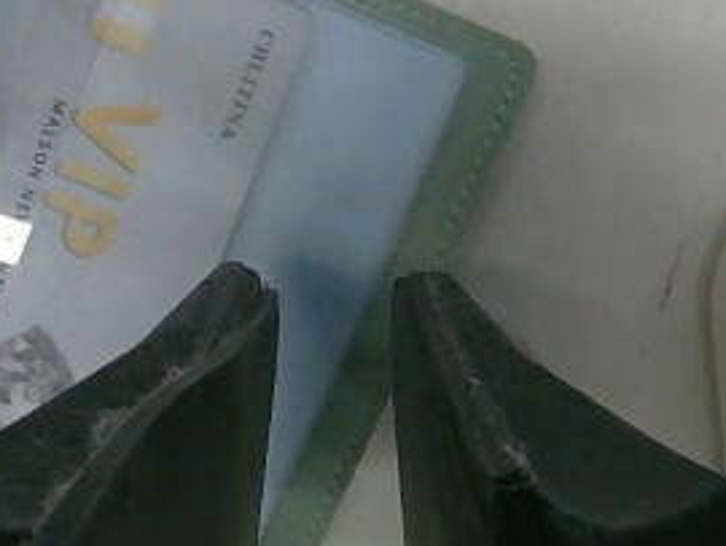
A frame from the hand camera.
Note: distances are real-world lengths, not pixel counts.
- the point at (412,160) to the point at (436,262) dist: 19 mm
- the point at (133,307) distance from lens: 167 mm
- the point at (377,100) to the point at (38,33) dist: 54 mm
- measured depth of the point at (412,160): 169 mm
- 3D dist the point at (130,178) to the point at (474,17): 63 mm
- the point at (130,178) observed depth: 161 mm
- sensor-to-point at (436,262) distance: 177 mm
